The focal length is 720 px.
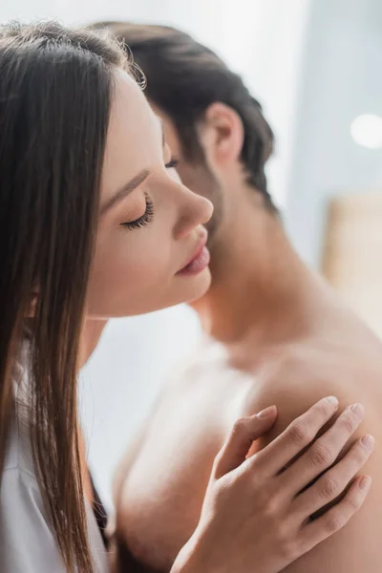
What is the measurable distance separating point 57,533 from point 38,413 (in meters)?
0.12

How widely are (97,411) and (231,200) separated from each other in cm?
51

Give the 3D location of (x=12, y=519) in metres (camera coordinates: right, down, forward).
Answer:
(-0.17, 0.22, 0.69)

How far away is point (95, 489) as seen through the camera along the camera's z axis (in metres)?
0.99

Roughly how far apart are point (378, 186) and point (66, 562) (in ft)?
4.33

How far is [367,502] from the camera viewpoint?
2.24ft

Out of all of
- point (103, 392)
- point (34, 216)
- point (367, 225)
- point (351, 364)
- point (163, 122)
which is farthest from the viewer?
point (367, 225)

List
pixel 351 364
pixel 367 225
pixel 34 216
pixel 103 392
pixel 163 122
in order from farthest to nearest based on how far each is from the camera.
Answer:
pixel 367 225
pixel 103 392
pixel 163 122
pixel 351 364
pixel 34 216

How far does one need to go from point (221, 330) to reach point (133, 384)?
38cm

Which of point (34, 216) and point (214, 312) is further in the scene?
point (214, 312)

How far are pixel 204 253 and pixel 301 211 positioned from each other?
3.31ft

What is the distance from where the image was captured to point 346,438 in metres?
0.67

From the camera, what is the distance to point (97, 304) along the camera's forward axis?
76 centimetres

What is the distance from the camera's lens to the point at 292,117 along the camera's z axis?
65.6 inches

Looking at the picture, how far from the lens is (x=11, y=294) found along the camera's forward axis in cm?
67

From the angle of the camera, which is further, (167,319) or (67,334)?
(167,319)

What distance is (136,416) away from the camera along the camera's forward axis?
1306 millimetres

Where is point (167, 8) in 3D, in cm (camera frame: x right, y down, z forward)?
(-4, -53, 136)

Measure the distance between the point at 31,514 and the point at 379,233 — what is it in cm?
110

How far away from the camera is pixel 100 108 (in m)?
0.67

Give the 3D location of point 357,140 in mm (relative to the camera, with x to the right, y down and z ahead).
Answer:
(418, -366, 1801)

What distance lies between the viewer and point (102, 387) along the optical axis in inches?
50.4

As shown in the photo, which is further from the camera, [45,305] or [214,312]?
[214,312]
